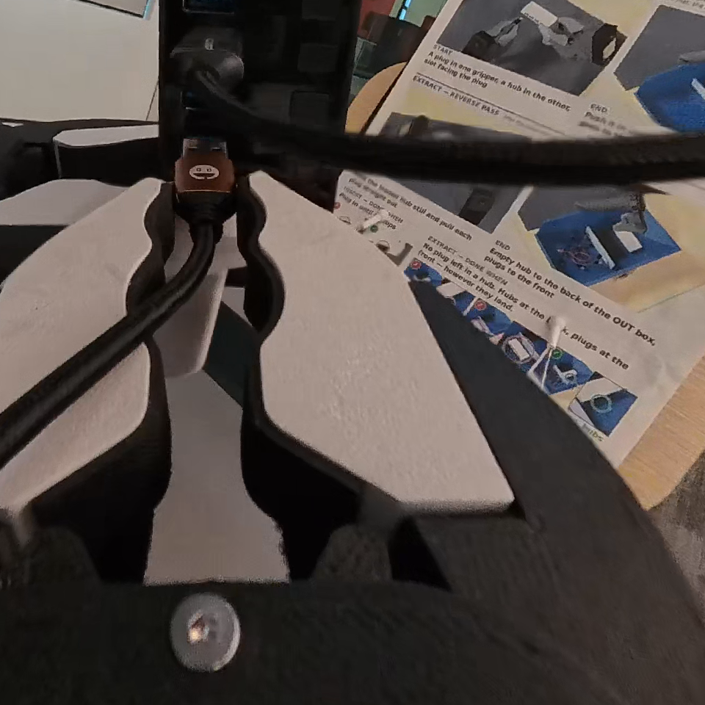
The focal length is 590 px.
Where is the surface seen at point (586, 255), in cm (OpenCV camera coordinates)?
(15.4, -7.8, 45.7)

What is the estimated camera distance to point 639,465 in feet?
1.47

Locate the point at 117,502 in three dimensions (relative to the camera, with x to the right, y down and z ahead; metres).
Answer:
(-0.029, 0.017, 0.072)

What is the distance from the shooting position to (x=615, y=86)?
449 millimetres

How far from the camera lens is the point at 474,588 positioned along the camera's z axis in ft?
0.22

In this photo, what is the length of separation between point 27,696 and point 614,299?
0.45 metres

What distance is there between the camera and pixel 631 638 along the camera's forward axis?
0.221 feet

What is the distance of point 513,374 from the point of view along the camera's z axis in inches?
3.49

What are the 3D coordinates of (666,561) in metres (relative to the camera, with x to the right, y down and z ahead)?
(0.029, 0.018, 0.074)

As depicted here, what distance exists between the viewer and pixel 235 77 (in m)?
0.13

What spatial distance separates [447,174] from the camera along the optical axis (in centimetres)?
9.1

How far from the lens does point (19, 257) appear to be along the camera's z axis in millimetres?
123

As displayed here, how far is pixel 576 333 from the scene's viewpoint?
1.505 ft
